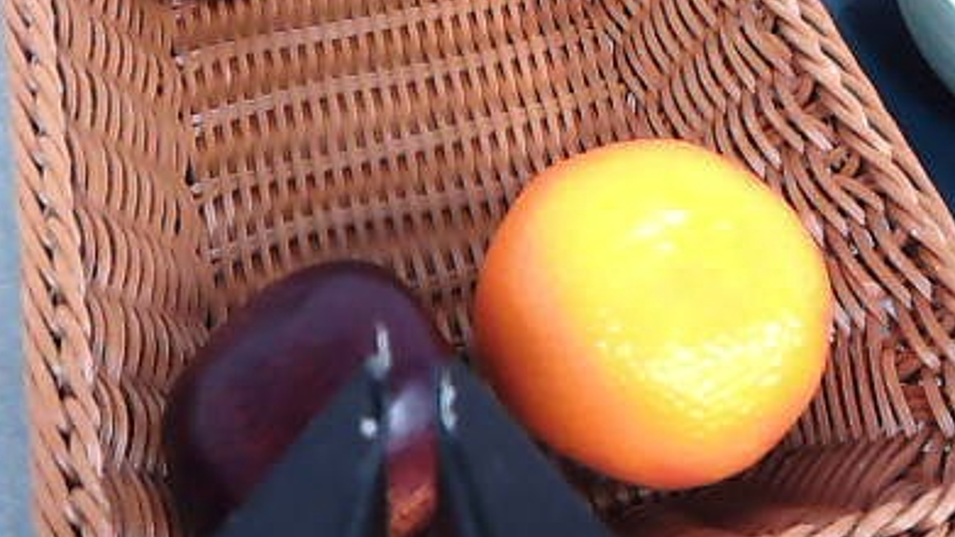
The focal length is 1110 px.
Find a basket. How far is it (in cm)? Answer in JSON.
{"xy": [350, 108], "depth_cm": 32.2}
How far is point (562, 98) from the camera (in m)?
0.33
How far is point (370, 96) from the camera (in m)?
0.32
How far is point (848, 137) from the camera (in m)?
0.26
